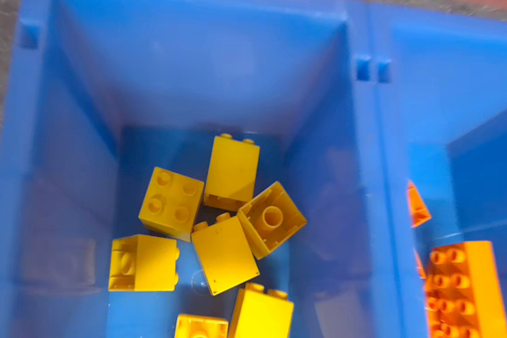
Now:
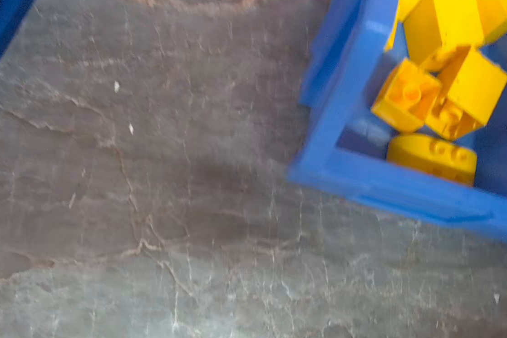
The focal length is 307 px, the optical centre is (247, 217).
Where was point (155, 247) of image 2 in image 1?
out of view
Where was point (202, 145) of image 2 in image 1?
out of view
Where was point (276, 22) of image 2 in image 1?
hidden
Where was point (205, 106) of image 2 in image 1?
out of view
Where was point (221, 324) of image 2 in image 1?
out of view
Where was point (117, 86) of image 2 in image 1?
out of view
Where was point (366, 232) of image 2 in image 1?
out of view
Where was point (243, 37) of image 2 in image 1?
hidden
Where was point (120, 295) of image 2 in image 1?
out of view
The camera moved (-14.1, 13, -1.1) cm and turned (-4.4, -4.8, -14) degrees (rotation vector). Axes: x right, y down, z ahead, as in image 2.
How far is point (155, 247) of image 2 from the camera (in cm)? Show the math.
Match in image 1: out of view, so can't triangulate
Depth by eye ~ 20.1 cm
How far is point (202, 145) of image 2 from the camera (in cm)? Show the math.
Match in image 1: out of view, so can't triangulate
Depth by eye ~ 21.2 cm
